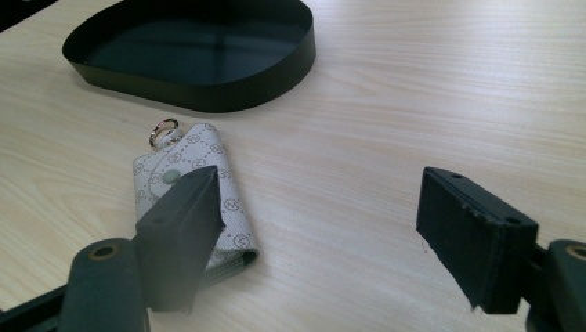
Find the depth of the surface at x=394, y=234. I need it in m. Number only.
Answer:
0.166
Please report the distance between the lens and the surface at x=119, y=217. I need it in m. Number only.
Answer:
0.204
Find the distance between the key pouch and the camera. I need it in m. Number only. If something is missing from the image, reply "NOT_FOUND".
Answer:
0.195
